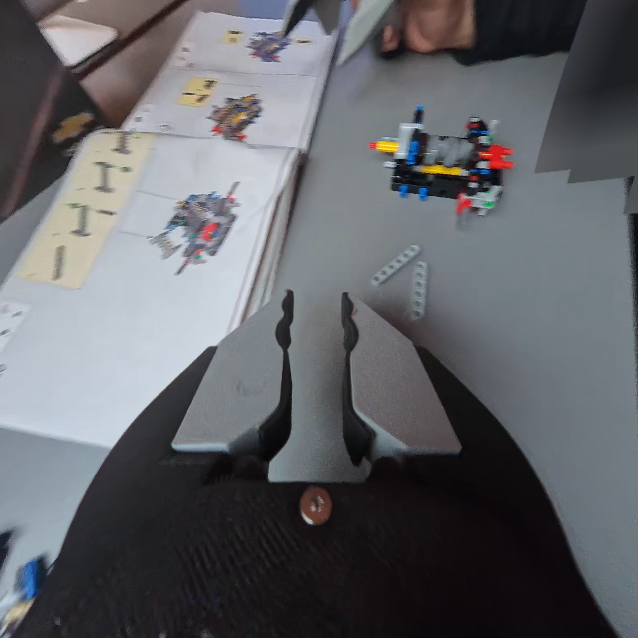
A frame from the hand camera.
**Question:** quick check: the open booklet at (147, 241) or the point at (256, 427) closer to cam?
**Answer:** The nearer one is the point at (256, 427).

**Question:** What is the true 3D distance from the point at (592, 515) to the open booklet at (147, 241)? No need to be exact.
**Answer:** approx 13 inches

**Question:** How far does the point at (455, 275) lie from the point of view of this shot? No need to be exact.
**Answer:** I'd estimate 8 inches.

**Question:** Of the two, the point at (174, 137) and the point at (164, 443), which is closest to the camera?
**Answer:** The point at (164, 443) is closer to the camera.

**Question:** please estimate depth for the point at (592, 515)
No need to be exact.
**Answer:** Close to 5 inches.

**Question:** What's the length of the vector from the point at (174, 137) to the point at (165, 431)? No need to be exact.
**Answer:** 11 inches

